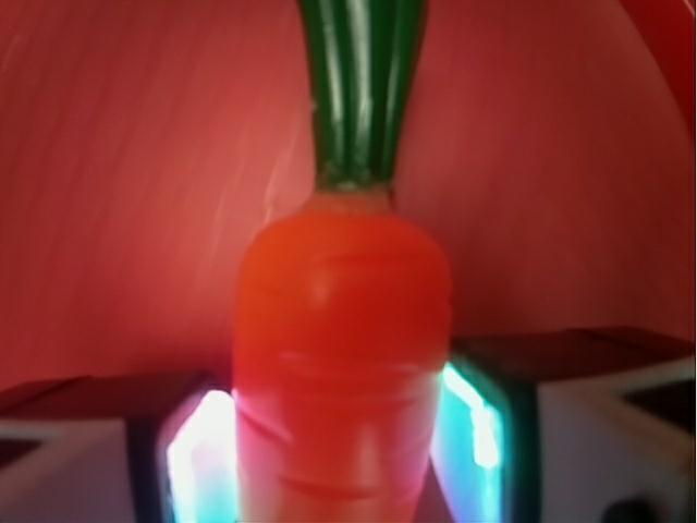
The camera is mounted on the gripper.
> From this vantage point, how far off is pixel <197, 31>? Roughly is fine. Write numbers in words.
nine centimetres
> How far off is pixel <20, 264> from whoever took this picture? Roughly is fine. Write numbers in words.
nine centimetres
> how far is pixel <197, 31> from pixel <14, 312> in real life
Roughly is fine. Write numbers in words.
nine centimetres
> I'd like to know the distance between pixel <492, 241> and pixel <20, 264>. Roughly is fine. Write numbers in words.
thirteen centimetres
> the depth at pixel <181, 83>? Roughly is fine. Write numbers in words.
nine centimetres
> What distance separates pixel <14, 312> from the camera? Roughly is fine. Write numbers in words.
ten centimetres
